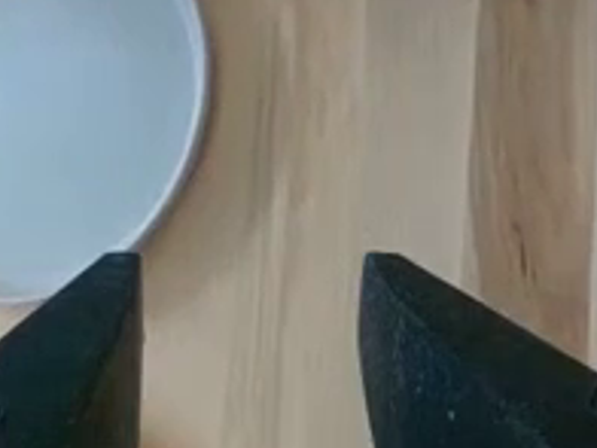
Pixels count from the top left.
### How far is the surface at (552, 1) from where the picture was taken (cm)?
37.5

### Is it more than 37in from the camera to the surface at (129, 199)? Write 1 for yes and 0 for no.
0

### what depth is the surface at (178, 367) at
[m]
0.409

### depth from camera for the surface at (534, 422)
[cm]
7.2

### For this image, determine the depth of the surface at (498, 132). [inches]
14.8

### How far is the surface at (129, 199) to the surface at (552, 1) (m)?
0.189

